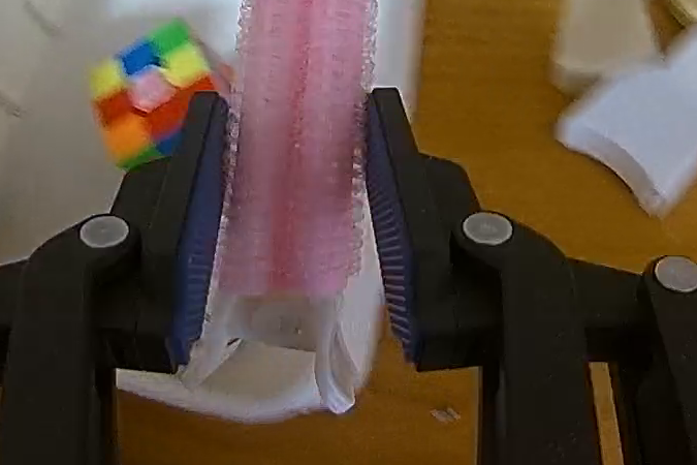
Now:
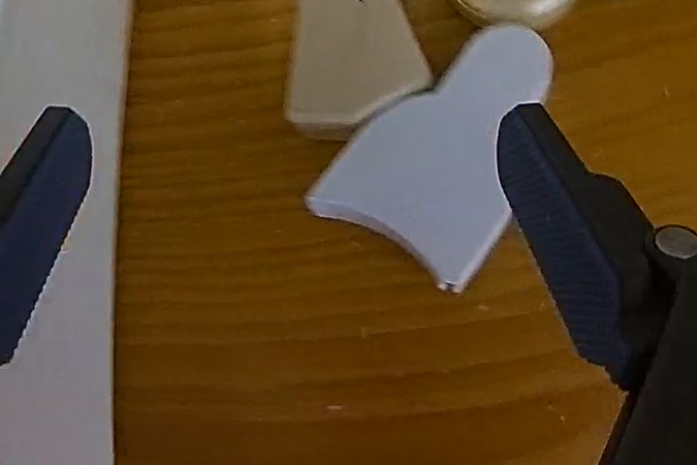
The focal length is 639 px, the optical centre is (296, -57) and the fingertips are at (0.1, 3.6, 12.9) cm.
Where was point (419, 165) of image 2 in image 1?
[654, 119]
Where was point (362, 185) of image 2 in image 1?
[612, 120]
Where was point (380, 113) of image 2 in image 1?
[630, 75]
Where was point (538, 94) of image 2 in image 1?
out of view
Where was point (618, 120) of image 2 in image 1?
out of view
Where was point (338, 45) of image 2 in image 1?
[600, 21]
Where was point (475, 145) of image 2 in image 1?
[690, 113]
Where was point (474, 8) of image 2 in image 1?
[691, 18]
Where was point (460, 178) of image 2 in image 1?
[677, 134]
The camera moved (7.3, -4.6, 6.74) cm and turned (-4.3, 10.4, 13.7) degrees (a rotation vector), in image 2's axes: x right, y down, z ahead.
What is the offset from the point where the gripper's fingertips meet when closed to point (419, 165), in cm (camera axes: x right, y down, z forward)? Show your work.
Match in image 1: (654, 119)
Lens distortion: large, but it has little effect on this depth
Without the rotation = (654, 119) rotated by (4.3, -10.4, -13.7) degrees = (534, -11)
Parallax in y = -11 − 165 = -176 px
Pixels from centre = -11 − (-57) = 46 px
Depth = (focal length × move down − pixels from centre × move ahead) ÷ parallax = (639 × (-4.6) − 46 × 6.74) ÷ (-176) = (-2939.4 − 310.04) ÷ (-176) = -3249.44 ÷ (-176) = 18.5 cm
Right of the camera ≈ 3.8 cm
Down from the camera ≈ 6.8 cm
From the fingertips = (right, down, depth) − fingertips = (3.8, 6.8, 18.5) − (0.1, 3.6, 12.9) = (3.7, 3.2, 5.6) cm
If I closed now, would that point be between the fingertips? no
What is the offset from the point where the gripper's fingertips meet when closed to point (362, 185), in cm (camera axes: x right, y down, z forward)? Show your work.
Match in image 1: (612, 120)
Lens distortion: large, but it has little effect on this depth
Without the rotation = (612, 120) rotated by (4.3, -10.4, -13.7) degrees = (500, -1)
Parallax in y = -1 − 185 = -186 px
Pixels from centre = -1 − (-57) = 56 px
Depth = (focal length × move down − pixels from centre × move ahead) ÷ parallax = (639 × (-4.6) − 56 × 6.74) ÷ (-186) = (-2939.4 − 377.44) ÷ (-186) = -3316.84 ÷ (-186) = 17.8 cm
Right of the camera ≈ 2.0 cm
Down from the camera ≈ 7.1 cm
From the fingertips = (right, down, depth) − fingertips = (2.0, 7.1, 17.8) − (0.1, 3.6, 12.9) = (1.9, 3.5, 4.9) cm
If I closed now, would that point be between the fingertips? no
